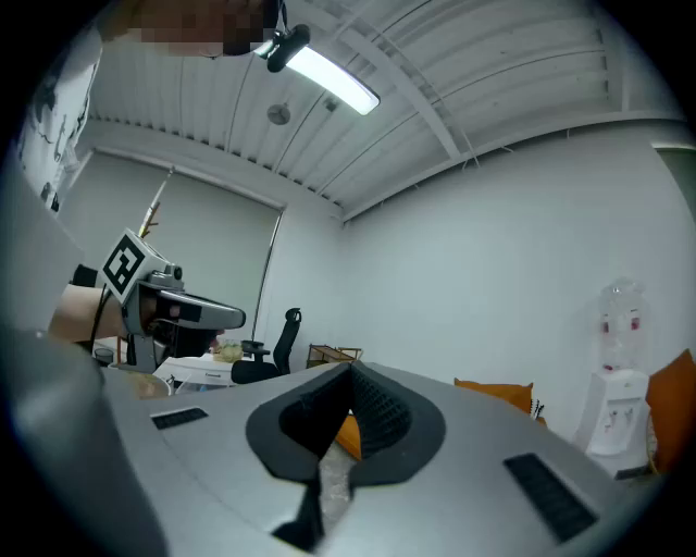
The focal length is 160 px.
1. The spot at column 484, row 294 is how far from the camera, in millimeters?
About 1065 millimeters.
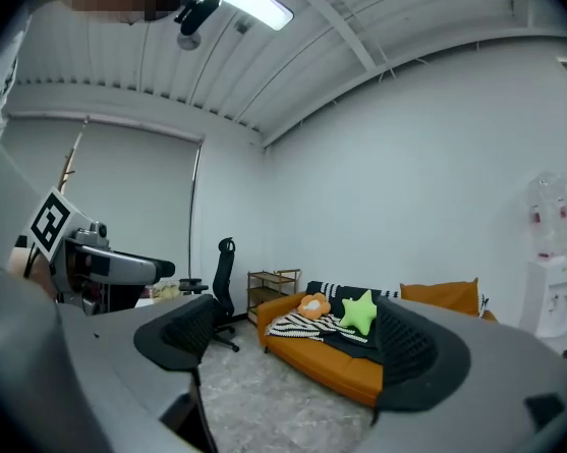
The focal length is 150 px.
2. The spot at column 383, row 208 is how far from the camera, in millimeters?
About 1161 millimeters.
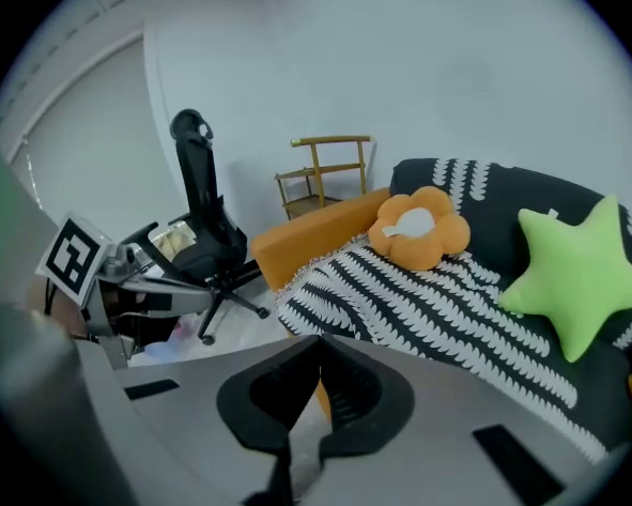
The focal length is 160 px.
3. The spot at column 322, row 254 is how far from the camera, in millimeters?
About 566 millimeters.
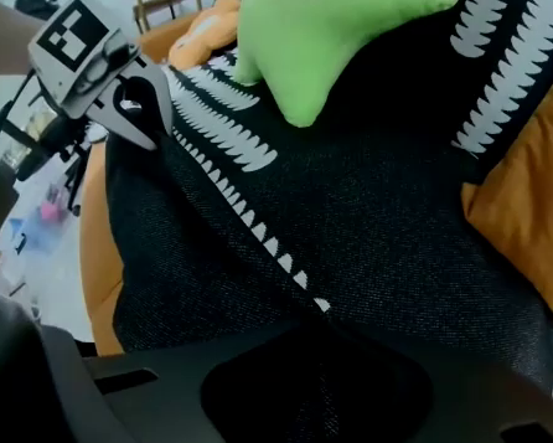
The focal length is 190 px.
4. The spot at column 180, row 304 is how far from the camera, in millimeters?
About 151 millimeters.
